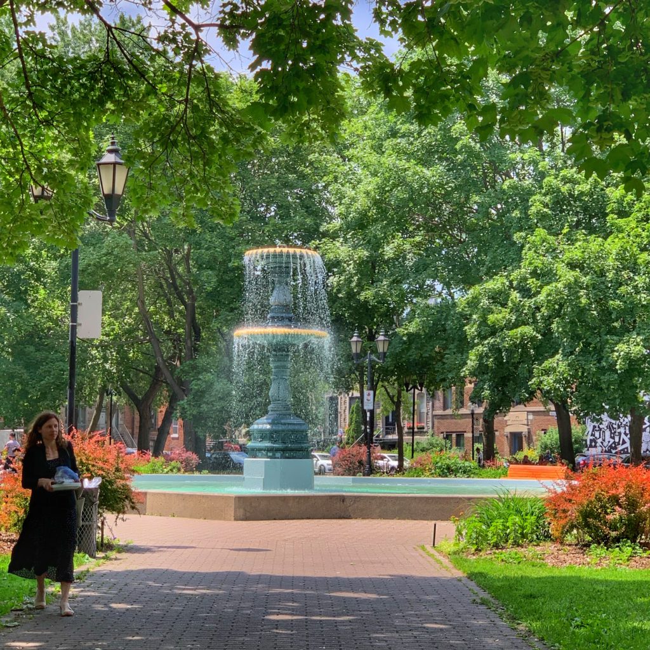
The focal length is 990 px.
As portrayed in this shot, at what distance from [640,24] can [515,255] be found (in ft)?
75.9

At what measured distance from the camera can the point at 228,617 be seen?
328 inches

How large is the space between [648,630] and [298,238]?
3126 centimetres

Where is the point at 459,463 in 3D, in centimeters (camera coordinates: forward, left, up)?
(3306, -448, -463)

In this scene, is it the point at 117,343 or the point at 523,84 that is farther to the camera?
the point at 117,343

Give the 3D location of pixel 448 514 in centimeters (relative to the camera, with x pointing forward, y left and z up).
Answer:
(1852, -231, -354)

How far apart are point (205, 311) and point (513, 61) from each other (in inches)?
1379

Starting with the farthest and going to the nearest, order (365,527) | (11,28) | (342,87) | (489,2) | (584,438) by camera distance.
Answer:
1. (584,438)
2. (11,28)
3. (365,527)
4. (342,87)
5. (489,2)

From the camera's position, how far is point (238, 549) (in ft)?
45.1

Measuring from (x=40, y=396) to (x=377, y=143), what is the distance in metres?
17.7

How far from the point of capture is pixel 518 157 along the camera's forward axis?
31.2 meters

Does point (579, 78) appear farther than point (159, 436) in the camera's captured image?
No

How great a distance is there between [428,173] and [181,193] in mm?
20320

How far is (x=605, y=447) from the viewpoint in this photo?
5647 centimetres

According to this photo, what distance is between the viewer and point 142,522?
18266 millimetres

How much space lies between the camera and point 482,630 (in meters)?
7.90

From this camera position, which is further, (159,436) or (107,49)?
(159,436)

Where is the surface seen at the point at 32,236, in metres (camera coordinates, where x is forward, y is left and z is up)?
(13.97, 4.13, 1.25)

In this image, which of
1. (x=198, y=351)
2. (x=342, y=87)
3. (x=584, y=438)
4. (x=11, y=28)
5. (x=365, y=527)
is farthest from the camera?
(x=584, y=438)

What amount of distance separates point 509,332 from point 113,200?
16.9 meters

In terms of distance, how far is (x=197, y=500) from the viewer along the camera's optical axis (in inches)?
742

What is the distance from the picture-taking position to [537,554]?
12570 millimetres

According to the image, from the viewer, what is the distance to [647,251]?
91.7ft
